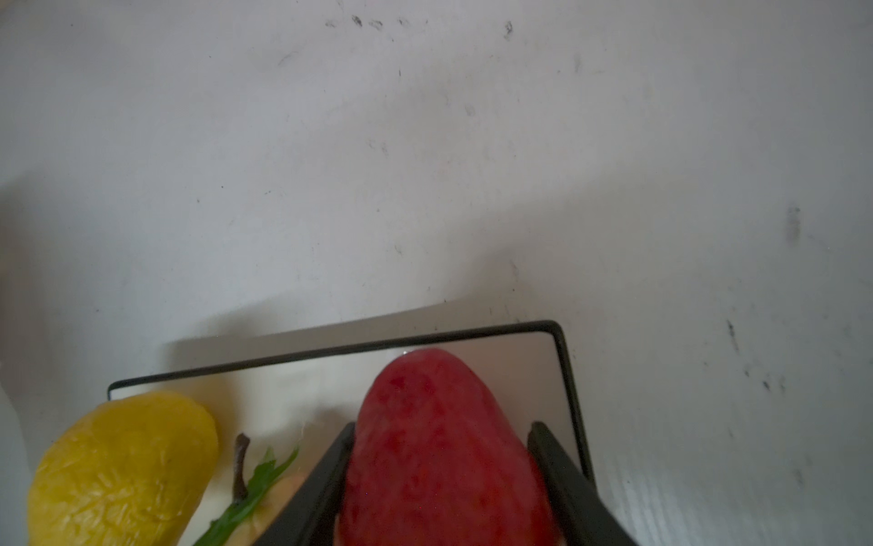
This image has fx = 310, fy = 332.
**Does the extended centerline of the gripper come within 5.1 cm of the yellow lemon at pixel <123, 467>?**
No.

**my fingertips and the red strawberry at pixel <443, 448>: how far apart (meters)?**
0.029

